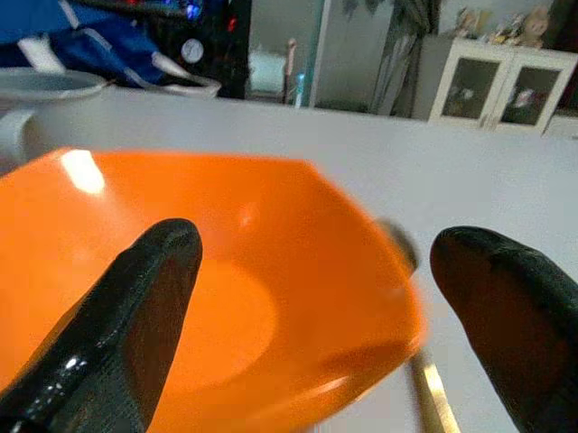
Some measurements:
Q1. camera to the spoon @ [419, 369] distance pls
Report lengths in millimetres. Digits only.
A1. 173

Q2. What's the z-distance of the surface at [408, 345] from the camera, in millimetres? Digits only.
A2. 116

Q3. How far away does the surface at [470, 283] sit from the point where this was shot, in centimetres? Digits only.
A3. 8.6

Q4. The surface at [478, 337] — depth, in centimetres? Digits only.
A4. 8.6

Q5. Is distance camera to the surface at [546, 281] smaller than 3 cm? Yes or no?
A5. No

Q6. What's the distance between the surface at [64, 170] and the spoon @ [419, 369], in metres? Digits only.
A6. 0.206

